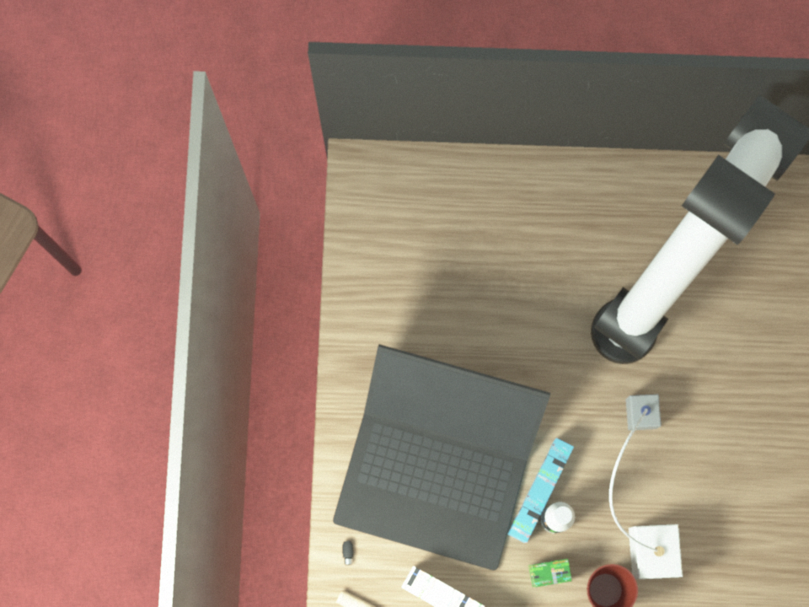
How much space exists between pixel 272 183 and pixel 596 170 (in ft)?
3.212

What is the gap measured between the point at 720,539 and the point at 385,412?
65.0cm

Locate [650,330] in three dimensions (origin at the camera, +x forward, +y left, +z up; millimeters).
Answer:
(2655, -432, -48)

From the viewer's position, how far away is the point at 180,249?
354.0 centimetres

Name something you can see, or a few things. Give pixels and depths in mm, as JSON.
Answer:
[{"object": "plug", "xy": [347, 553], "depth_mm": 2709}, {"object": "box", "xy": [540, 490], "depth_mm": 2703}]

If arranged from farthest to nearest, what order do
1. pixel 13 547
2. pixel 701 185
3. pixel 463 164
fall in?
1. pixel 13 547
2. pixel 463 164
3. pixel 701 185

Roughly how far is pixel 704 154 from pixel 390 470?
33.26 inches

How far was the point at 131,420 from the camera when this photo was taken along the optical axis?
3.465m

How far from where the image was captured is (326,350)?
279.8cm

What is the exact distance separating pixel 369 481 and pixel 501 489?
0.241m

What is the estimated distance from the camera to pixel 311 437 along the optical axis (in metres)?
3.458

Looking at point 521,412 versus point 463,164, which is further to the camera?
point 463,164

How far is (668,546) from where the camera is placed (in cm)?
265.4

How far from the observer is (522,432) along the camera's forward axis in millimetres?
2694

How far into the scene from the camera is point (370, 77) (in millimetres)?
2518

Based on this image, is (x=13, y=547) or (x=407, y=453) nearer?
(x=407, y=453)

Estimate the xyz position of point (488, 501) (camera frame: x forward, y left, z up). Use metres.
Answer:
(2.733, -0.152, -0.358)

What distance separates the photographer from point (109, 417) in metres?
3.466
